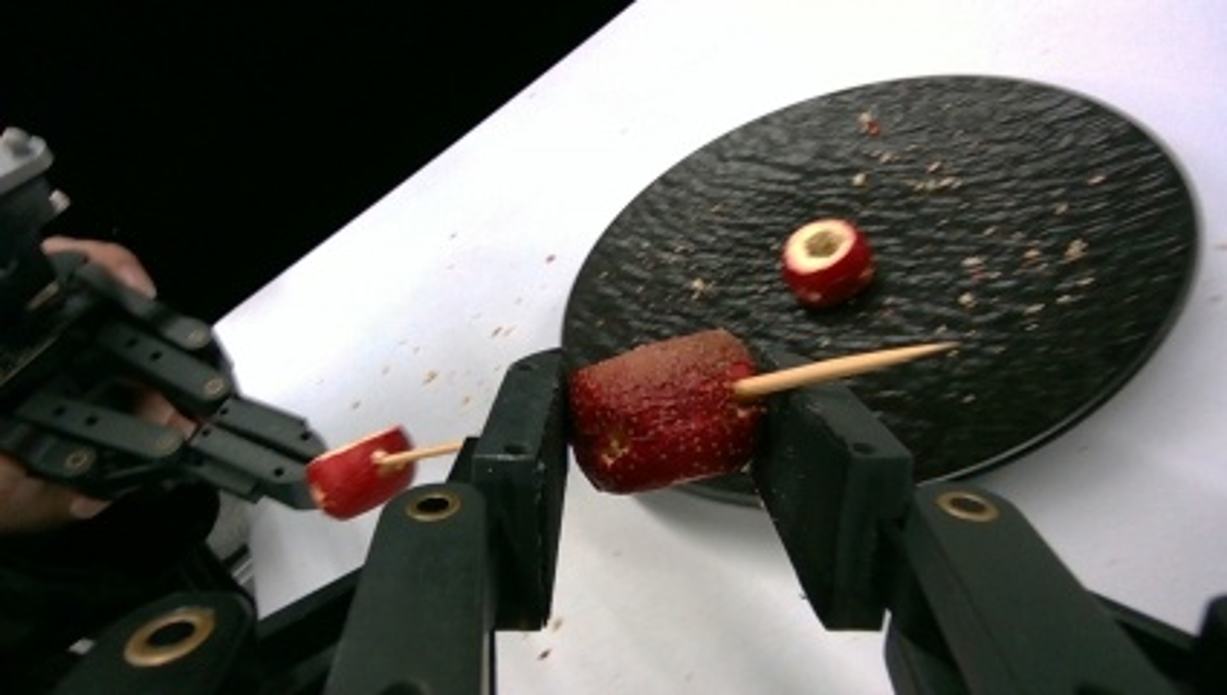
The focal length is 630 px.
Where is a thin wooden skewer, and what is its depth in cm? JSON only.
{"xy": [814, 375], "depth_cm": 8.9}
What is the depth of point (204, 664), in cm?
5.2
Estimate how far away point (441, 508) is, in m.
0.07
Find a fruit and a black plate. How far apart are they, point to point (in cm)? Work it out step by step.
Fruit: pixel (829, 253), depth: about 22.5 cm
Black plate: pixel (1011, 192), depth: about 21.5 cm
Difference across the image: about 6.3 cm
Depth difference = 22.5 - 21.5 = 1.0 cm
Straight-line distance = sqrt(difference across the image^2 + depth difference^2) = sqrt(6.3^2 + 1.0^2) = 6.4 cm
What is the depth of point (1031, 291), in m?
0.19
